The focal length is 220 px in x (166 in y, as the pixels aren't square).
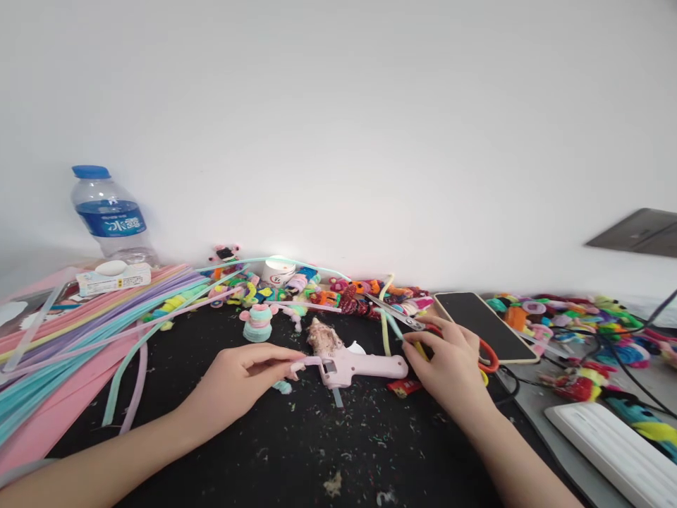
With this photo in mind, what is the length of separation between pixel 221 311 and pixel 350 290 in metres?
0.206

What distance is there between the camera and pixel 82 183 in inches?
8.46

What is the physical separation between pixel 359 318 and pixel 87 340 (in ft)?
1.195

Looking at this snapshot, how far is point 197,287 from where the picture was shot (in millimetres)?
317

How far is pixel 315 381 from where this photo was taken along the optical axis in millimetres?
271

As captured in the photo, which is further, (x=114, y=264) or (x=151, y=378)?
(x=114, y=264)

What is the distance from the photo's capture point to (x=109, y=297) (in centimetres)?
25.4

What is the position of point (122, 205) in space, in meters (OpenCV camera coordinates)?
(-0.277, -0.084, 0.246)

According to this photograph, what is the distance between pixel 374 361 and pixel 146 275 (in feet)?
1.166

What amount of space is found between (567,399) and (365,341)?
273 mm

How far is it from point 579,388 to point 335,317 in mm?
324

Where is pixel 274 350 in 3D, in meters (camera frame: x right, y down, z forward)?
(-0.067, 0.134, 0.224)

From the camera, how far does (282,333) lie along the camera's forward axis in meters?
0.320

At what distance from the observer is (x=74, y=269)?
11.35 inches

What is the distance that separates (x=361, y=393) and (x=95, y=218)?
17.15 inches

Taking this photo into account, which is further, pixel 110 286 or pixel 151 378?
pixel 110 286

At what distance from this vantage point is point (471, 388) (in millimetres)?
254

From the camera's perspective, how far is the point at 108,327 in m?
0.232

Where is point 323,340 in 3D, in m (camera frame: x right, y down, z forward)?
(-0.022, 0.155, 0.300)

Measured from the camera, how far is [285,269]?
0.356 meters
